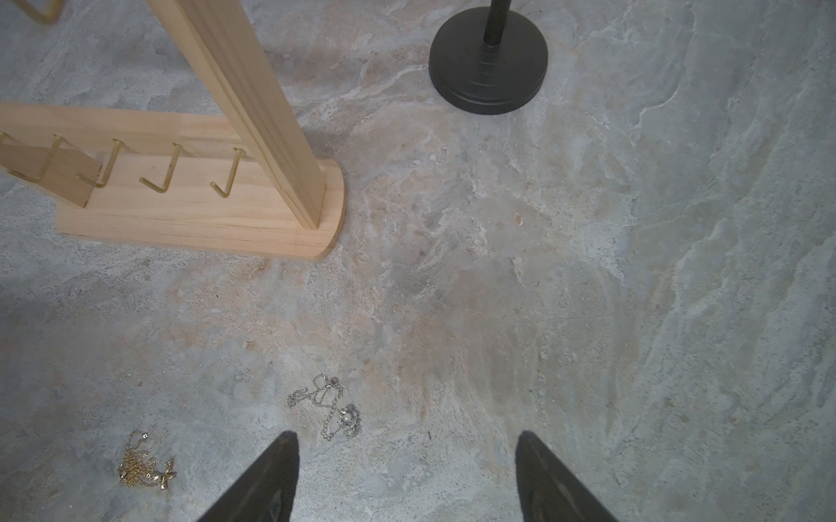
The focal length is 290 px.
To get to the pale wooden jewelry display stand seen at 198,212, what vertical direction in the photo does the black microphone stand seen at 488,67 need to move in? Down
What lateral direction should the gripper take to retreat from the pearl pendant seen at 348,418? Right
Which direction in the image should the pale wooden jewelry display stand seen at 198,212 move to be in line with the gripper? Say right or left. Right
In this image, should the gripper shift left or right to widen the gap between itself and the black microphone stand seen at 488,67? Left
